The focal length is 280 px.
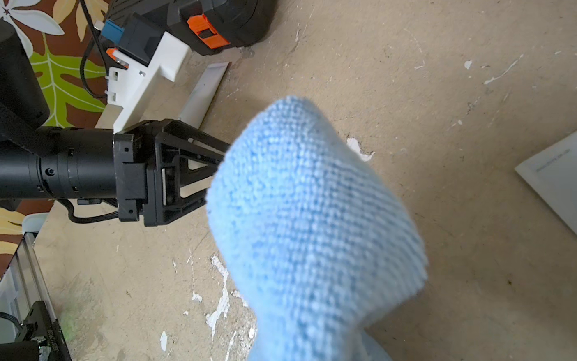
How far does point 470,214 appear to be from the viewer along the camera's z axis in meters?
0.19

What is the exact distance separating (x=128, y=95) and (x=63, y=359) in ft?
1.27

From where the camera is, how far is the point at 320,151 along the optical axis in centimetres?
6.2

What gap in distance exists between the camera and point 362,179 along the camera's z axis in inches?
2.39

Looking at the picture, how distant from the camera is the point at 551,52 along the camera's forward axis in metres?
0.19

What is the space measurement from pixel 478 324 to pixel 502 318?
1.4cm

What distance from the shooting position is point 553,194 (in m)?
0.17

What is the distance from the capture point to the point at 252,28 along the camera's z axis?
0.34 meters

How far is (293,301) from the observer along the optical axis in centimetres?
5.2

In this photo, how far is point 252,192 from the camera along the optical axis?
0.06m

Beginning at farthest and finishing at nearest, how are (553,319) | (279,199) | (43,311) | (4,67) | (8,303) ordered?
(8,303) > (43,311) > (4,67) > (553,319) > (279,199)

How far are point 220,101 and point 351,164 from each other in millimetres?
348

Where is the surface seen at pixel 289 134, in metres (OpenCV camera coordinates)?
(0.000, -0.010, 0.065)

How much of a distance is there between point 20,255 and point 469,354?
78.3 centimetres

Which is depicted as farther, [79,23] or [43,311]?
[79,23]

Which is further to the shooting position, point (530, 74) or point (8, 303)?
point (8, 303)

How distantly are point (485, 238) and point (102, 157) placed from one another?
11.25 inches

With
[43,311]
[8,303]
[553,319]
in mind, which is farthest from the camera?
[8,303]

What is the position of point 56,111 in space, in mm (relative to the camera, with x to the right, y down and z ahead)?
(-474, -132, 572)

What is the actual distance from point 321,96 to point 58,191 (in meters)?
0.24

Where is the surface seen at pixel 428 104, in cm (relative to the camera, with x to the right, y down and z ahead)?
(11.7, -5.9, 22.5)

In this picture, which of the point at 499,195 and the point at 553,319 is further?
the point at 499,195

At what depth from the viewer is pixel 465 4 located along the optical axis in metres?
0.23
